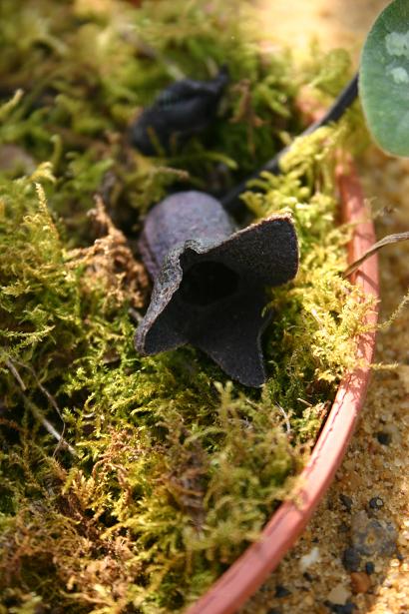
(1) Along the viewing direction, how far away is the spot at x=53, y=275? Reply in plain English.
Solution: It's about 185 millimetres away.
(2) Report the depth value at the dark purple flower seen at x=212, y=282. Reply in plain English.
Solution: Somewhere near 184 millimetres.
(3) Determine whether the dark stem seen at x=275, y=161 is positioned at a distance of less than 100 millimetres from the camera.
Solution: No.
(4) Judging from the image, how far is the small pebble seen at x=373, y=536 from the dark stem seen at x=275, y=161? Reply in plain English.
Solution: My estimate is 76 millimetres.
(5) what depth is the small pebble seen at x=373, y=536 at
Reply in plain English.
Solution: Roughly 171 millimetres.
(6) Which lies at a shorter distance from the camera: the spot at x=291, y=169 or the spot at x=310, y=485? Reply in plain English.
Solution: Pretty sure it's the spot at x=310, y=485.
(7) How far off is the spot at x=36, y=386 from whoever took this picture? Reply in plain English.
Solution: It's 181 millimetres away.
